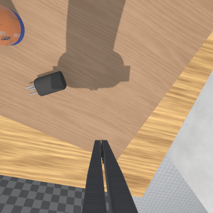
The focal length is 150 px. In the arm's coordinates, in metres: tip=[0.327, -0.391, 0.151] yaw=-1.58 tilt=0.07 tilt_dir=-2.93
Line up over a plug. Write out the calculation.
Plug: at (49, 84)
Going straight down, the gripper lands at: (94, 97)
Offset right in the image ≈ -0.079 m
Offset up in the image ≈ 0.034 m
Image right, in the arm's axes = (cos(yaw), sin(yaw)) = (cos(-1.58), sin(-1.58)) = (-0.009, -1.000)
Image up, in the arm's axes = (-sin(yaw), cos(yaw)) = (1.000, -0.009)
Move = offset right × image right + offset up × image up = -0.079 × (-0.009, -1.000) + 0.034 × (1.000, -0.009) = (0.035, 0.079) m
Target = tip + move = (0.327, -0.391) + (0.035, 0.079) = (0.362, -0.312) m
Length of the move = √(0.035² + 0.079²) = 0.086 m
Lined up to begin with (within 0.02 m)? 0.086 ≥ 0.02, so no
